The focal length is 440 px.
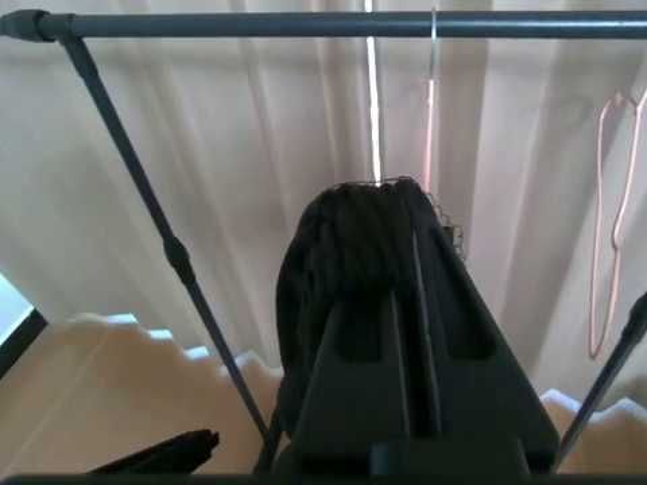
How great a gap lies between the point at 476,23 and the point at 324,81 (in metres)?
0.430

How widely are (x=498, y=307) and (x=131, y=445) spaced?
1214mm

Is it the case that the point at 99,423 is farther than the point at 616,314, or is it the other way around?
the point at 99,423

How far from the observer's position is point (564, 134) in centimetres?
71.8

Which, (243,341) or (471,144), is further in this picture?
(243,341)

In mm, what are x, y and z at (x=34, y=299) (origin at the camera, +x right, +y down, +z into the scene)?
(-1085, 217, 1744)

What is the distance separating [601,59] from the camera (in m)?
0.619

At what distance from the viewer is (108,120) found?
24.59 inches

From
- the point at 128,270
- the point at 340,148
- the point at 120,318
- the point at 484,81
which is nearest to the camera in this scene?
the point at 484,81

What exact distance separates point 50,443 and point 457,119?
160.5 centimetres

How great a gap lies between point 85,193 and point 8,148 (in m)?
0.197

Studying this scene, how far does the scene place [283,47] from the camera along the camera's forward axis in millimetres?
753

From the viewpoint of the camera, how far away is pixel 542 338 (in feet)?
3.500

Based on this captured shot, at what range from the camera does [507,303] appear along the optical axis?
1.066 meters

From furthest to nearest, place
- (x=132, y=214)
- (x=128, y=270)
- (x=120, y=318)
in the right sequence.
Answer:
(x=120, y=318)
(x=128, y=270)
(x=132, y=214)

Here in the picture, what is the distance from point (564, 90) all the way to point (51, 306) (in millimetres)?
1844

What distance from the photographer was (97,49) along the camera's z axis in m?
0.852

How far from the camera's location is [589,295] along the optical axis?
0.981m

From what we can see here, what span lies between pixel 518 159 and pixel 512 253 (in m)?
0.261

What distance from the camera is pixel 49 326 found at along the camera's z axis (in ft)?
6.192

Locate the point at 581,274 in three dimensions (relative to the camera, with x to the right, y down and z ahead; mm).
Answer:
(579, 72, 923)

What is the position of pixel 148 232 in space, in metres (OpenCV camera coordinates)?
(-0.464, -0.026, 1.219)
